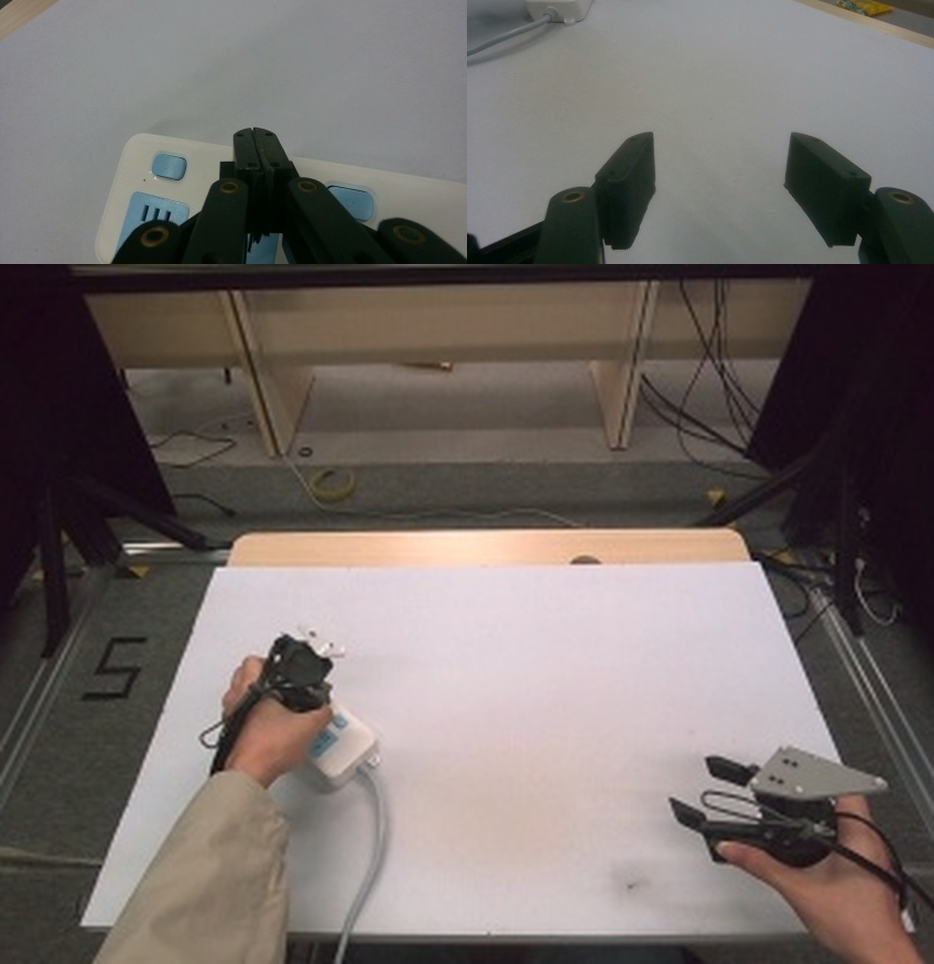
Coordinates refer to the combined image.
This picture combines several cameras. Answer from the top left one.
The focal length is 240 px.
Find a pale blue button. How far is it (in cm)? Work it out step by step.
Position in the image: (168, 166)
Edge pixels: (166, 177), (171, 155)
Size in pixels = √((171 - 166)² + (177 - 155)²) = 23 px
Real size ≈ 1.2 cm
Depth = focal length · real size / size in pixels = 240 · 1.2 / 23 = 12.5 cm
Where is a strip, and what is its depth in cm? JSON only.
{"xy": [143, 159], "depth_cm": 12.9}
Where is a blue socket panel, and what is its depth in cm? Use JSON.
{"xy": [157, 212], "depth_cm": 11.9}
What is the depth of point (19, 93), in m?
0.215
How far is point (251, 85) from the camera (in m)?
0.159
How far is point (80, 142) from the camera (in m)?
0.182
